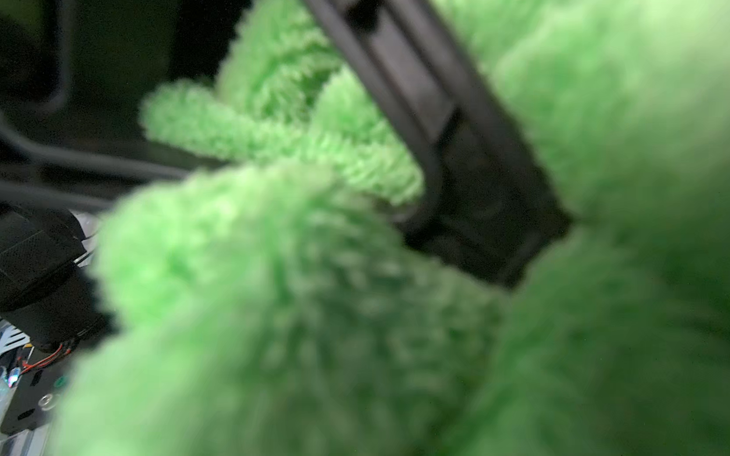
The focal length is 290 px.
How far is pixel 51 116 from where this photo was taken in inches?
2.31

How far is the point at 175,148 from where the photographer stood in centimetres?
6.5

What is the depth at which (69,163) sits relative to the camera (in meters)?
0.058

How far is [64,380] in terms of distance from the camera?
0.889 ft

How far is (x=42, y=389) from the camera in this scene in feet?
0.884

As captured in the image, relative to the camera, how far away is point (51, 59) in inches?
2.18

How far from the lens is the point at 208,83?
69 millimetres
